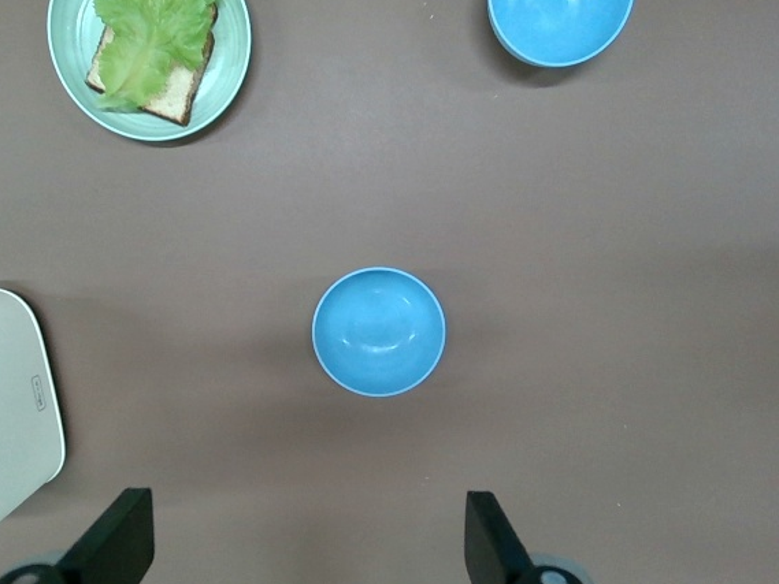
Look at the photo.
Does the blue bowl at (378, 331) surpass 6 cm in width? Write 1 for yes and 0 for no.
1

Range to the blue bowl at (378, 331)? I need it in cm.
57 cm, roughly.

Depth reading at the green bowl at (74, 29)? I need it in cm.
The green bowl at (74, 29) sits about 53 cm away.

